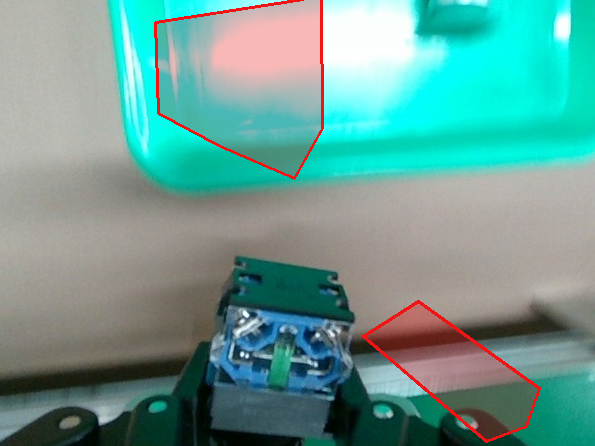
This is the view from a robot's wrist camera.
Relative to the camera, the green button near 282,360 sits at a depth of 5 inches.
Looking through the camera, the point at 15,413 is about 8 inches away.
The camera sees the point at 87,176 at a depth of 10 inches.
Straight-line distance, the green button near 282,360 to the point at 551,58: 9 inches.
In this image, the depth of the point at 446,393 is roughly 8 inches.
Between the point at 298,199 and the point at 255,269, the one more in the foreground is the point at 255,269.
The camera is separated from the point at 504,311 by 11 inches.
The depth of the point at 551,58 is 10 inches.
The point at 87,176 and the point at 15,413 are 5 inches apart.
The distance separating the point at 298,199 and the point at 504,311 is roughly 6 inches.
